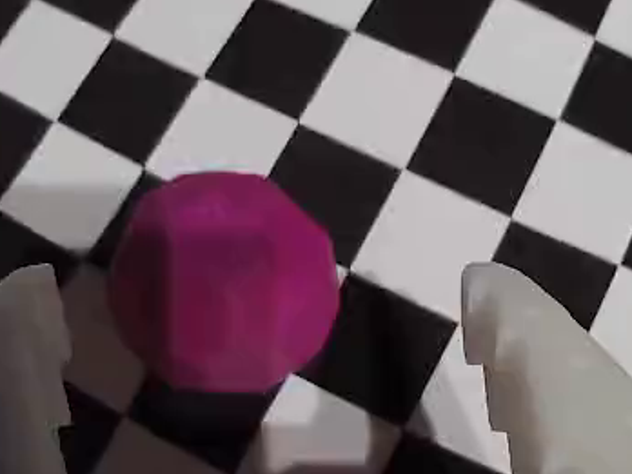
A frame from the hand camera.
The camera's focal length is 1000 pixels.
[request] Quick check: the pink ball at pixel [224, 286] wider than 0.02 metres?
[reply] Yes.
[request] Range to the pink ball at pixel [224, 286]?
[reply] Somewhere near 5.1 inches.
